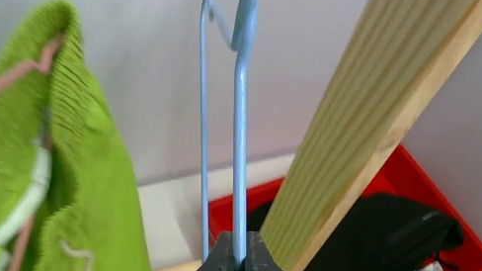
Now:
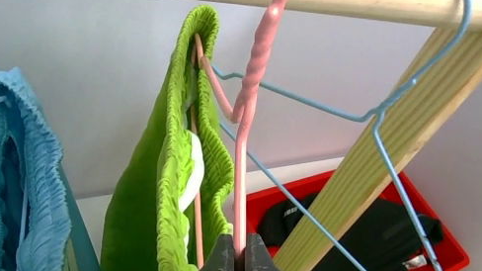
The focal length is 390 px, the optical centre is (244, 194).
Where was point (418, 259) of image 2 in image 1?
[432, 267]
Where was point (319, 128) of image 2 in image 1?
[309, 114]
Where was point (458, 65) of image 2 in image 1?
out of view
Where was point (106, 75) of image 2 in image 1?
hidden
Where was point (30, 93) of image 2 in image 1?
out of view
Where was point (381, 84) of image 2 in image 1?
hidden
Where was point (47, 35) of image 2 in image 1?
out of view
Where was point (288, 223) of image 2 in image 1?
hidden
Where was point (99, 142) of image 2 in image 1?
hidden
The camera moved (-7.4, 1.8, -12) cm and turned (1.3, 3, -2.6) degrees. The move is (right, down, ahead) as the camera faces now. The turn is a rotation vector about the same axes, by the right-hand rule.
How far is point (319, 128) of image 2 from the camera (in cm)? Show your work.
Match in image 1: (309, 114)
Lens distortion: small
Corrected for the turn = (309, 114) rotated by (-1.3, -3, 2.6) degrees = (291, 126)
Disparity in x = 291 - 319 = -28 px
Pixels from centre = 291 - 244 = 47 px
Depth = (focal length * move right - pixels from centre * move ahead) / disparity = (390 * (-7.4) - 47 * (-12)) / (-28) = (-2886 - (-564)) / (-28) = -2322 / (-28) = 82.9 cm
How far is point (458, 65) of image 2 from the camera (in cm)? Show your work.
Match in image 1: out of view, so can't triangulate
Depth: about 25.4 cm
